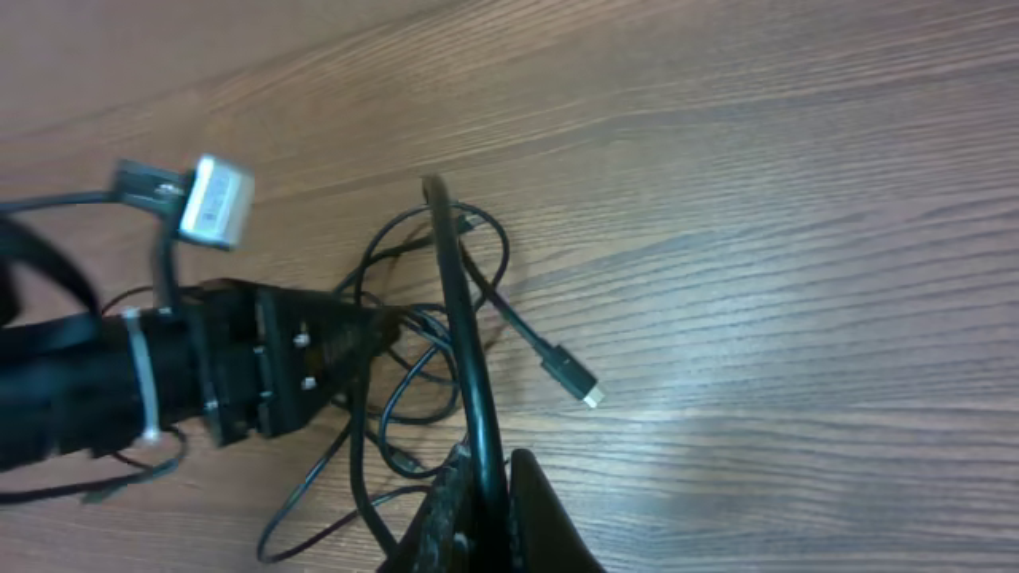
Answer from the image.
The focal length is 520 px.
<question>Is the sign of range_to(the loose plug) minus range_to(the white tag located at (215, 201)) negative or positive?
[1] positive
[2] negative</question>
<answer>[1]</answer>
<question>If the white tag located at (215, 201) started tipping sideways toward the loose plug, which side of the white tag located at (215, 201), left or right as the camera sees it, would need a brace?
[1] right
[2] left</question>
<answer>[1]</answer>
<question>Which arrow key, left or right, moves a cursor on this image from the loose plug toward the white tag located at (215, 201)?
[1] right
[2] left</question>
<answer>[2]</answer>
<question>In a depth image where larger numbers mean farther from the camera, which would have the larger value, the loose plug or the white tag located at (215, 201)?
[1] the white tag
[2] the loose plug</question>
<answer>[2]</answer>
